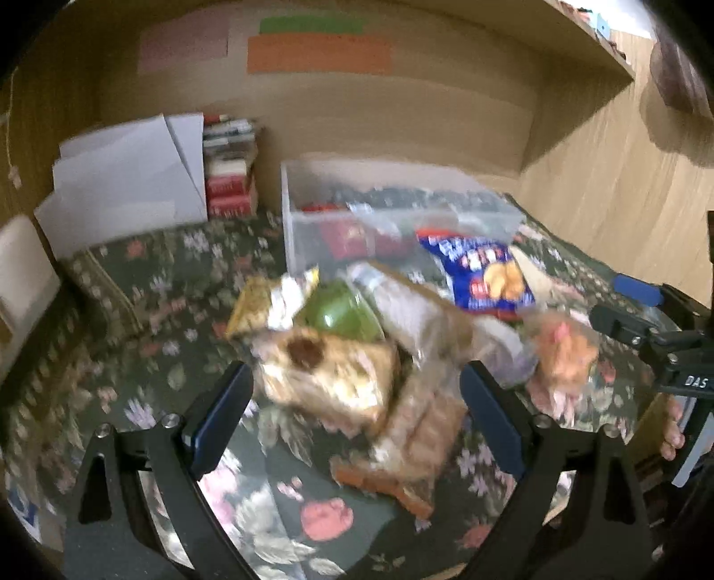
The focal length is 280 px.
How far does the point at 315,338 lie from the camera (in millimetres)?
163

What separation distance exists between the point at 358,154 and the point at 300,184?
0.130 meters

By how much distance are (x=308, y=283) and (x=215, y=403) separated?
0.129 meters

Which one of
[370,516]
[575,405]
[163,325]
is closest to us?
[370,516]

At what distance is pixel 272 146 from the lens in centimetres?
36.1

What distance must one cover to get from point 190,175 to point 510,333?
0.345 meters

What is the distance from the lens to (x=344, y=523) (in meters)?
0.102

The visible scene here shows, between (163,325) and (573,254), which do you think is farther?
(573,254)

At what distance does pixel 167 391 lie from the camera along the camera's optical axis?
0.136m

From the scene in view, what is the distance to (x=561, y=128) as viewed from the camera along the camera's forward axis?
1.081 feet

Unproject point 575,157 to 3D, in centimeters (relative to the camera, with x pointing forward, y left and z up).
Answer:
(32.1, -38.2, 22.9)

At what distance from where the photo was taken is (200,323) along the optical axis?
0.197 metres

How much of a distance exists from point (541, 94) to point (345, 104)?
1.295ft

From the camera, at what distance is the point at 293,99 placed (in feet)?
1.047

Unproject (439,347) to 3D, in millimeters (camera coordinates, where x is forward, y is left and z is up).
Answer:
(156, -49, -35)

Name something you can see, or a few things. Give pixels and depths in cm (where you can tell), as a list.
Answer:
- clear plastic bin [308,232]
- tan cookie packet [330,375]: 14.0 cm
- blue chips bag [482,272]: 18.7 cm
- green cup [344,312]: 18.1 cm

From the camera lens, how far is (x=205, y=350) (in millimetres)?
174

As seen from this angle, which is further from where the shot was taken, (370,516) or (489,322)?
(489,322)
